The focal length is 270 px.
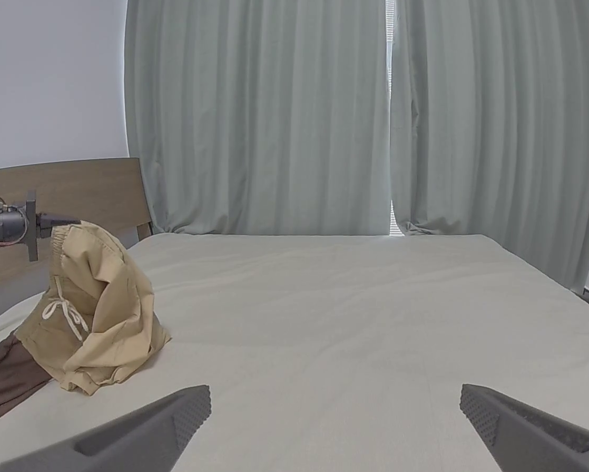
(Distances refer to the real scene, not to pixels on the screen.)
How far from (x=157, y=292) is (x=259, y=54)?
1211 mm

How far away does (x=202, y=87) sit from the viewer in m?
1.38

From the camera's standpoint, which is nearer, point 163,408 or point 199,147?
point 163,408

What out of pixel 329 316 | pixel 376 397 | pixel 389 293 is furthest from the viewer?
pixel 389 293

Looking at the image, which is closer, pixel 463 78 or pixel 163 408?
pixel 163 408

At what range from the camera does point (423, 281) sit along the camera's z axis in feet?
2.66

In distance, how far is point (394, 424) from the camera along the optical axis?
0.33 meters

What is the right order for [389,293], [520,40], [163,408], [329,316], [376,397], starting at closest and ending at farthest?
1. [163,408]
2. [376,397]
3. [329,316]
4. [389,293]
5. [520,40]

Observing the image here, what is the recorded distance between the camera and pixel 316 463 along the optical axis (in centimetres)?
29.4

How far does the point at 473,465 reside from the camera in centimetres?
23.5

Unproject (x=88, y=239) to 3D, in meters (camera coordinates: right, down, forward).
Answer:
(-0.383, 0.001, 0.452)

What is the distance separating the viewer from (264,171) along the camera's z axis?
1.47 m

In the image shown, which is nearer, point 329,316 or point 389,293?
point 329,316

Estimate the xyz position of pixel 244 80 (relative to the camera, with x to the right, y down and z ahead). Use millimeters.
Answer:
(-284, -832, 1374)

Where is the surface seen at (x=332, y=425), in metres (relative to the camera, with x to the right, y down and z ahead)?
(0.049, 0.282, 0.351)

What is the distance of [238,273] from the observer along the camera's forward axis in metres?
0.98

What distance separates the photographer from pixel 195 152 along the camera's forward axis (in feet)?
4.86

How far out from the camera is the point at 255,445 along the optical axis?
0.33 metres

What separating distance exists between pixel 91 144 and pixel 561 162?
252.4cm

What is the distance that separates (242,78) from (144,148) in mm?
701

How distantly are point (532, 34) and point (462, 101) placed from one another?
615mm

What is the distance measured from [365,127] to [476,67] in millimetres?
670

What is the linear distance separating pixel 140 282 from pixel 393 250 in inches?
38.24
